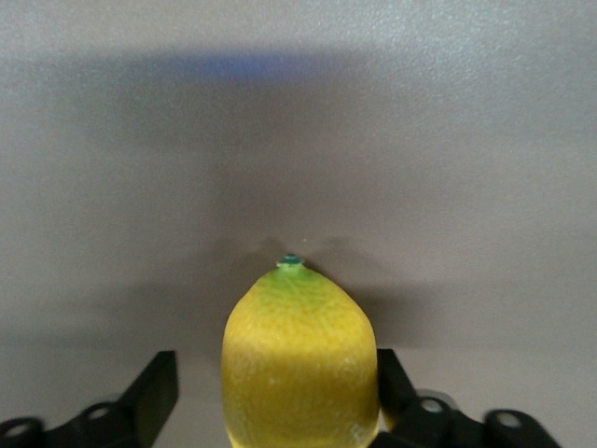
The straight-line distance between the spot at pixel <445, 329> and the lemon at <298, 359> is 8.0 cm.
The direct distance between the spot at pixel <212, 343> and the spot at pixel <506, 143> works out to 15.1 cm.
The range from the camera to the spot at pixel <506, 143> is 12.7 cm.
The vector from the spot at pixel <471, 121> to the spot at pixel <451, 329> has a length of 9.0 cm.
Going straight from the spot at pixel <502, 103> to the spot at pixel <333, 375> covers 10.7 cm.
